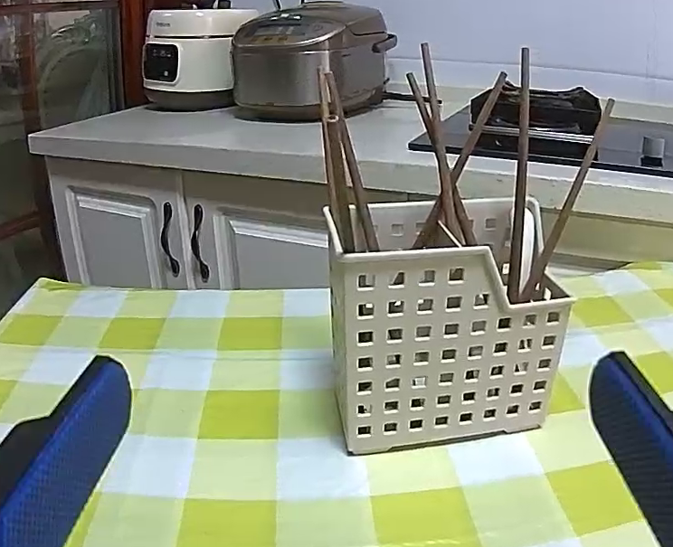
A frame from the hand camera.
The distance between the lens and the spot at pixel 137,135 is 944 mm.
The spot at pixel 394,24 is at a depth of 1205 mm.
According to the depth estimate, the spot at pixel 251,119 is 1027 mm from the camera.
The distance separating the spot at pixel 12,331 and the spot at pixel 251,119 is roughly 663 mm.
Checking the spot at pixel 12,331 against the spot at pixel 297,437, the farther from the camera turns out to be the spot at pixel 12,331.
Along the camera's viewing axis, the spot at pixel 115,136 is 931 mm out.
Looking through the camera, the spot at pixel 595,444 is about 353 mm away.
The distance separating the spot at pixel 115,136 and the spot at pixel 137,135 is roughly 41 mm.
